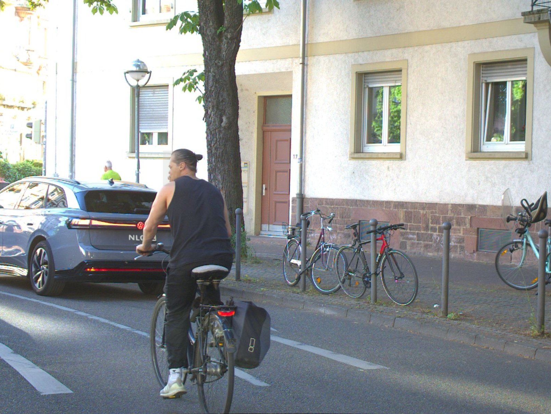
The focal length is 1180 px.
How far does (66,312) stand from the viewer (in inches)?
527

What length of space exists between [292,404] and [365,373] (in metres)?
1.65

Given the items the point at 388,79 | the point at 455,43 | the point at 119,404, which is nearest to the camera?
the point at 119,404

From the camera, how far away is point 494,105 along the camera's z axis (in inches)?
798

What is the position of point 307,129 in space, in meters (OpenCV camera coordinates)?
(0.63, -1.55, 23.79)

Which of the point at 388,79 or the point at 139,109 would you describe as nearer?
the point at 388,79

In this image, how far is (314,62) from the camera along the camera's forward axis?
23548 mm

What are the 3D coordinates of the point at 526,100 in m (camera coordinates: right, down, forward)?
(4.27, -1.79, 20.08)

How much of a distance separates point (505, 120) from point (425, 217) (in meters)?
2.23

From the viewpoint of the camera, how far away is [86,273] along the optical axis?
1457 cm

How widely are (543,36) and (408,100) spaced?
736 centimetres

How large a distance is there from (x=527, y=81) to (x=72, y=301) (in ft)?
29.6

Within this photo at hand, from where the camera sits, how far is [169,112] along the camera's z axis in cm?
2700

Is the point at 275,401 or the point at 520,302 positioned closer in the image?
the point at 275,401

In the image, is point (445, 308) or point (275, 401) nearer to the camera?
point (275, 401)

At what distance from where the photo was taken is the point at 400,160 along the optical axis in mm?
21862

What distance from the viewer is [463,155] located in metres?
20.6

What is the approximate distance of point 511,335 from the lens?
11.8 metres

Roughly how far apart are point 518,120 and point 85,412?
13437 millimetres

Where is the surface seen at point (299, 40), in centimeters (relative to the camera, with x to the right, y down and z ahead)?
(50, -336, 2399)

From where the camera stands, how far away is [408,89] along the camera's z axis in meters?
26.3

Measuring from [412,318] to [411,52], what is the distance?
952 cm

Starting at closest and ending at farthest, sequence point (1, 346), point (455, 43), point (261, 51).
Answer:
point (1, 346) → point (455, 43) → point (261, 51)
